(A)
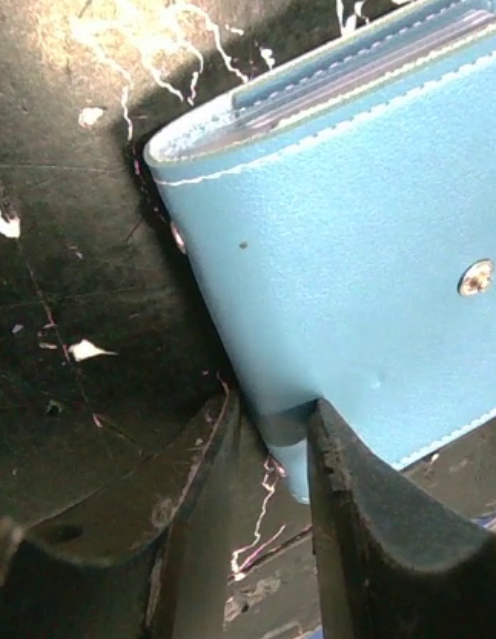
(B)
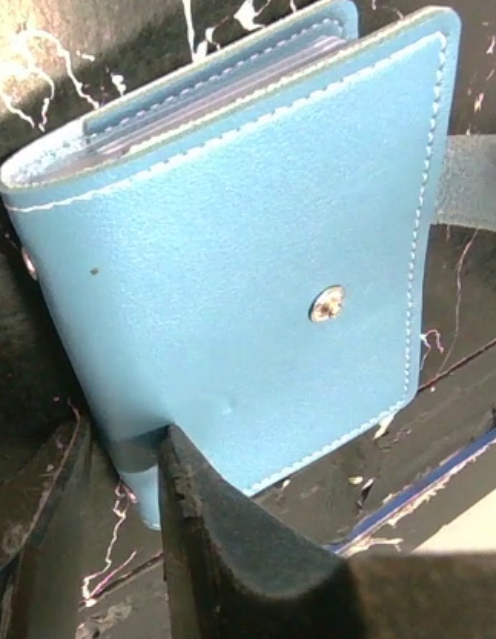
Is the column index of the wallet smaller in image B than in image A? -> yes
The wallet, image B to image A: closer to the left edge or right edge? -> right edge
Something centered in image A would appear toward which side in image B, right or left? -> left
